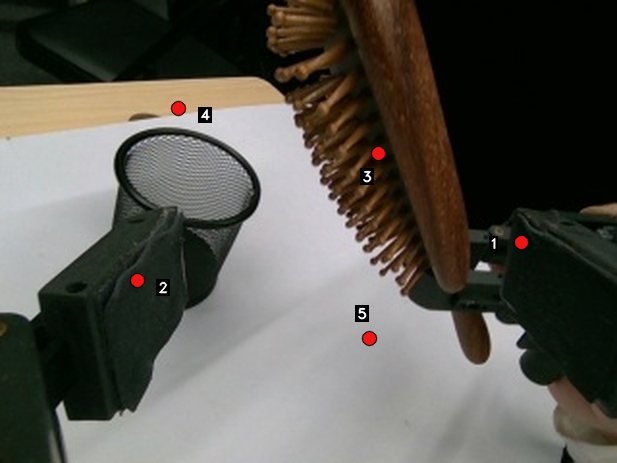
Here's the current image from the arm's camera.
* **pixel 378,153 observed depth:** 12.5 centimeters
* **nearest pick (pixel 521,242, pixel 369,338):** pixel 521,242
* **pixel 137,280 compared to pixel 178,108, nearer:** pixel 137,280
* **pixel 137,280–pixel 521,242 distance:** 8.0 centimeters
